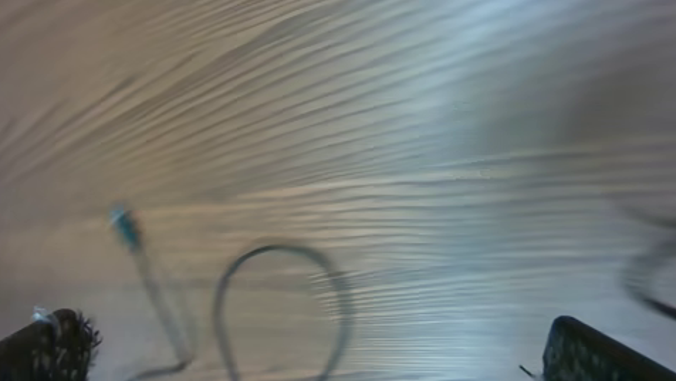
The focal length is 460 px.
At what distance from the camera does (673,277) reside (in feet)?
0.90

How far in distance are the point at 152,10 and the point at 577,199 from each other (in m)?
0.34

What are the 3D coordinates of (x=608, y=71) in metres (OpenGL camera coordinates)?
(0.149, 0.066, -0.254)

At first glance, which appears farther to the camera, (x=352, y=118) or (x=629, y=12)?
(x=352, y=118)

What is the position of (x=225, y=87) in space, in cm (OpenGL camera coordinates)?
(-8.8, 8.0, -35.3)

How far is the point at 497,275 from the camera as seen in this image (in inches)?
12.44

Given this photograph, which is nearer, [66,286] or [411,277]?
[411,277]

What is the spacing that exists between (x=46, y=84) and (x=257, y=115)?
0.24m

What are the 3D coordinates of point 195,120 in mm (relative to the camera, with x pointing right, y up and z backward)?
(-118, 58, -374)

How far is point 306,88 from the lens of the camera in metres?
0.33

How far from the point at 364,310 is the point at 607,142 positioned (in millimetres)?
207

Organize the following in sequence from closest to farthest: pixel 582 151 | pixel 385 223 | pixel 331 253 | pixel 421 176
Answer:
pixel 582 151, pixel 421 176, pixel 385 223, pixel 331 253

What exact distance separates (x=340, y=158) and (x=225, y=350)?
0.24 meters

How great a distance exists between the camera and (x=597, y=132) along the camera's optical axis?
26.6 centimetres

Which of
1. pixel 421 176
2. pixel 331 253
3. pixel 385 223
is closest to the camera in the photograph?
pixel 421 176

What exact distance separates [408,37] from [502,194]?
0.380 ft

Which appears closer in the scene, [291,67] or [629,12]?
[629,12]

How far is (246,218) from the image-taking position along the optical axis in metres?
0.39

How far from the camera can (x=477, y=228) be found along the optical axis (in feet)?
1.02

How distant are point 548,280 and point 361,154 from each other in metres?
0.15

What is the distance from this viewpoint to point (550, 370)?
98 millimetres

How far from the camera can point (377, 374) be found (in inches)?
15.05

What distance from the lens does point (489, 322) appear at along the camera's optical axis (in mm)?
329
